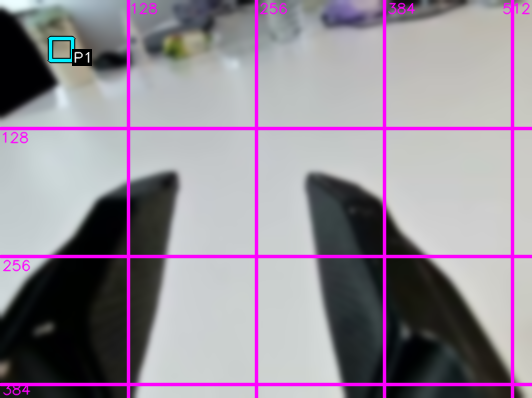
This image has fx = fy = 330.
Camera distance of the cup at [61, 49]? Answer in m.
0.641 metres
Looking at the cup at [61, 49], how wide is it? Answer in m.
0.076 metres
